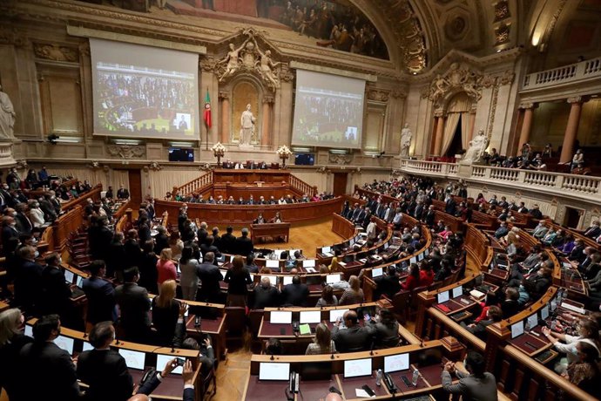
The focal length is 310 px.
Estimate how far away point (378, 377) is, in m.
3.29
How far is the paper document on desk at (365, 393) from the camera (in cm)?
307.4
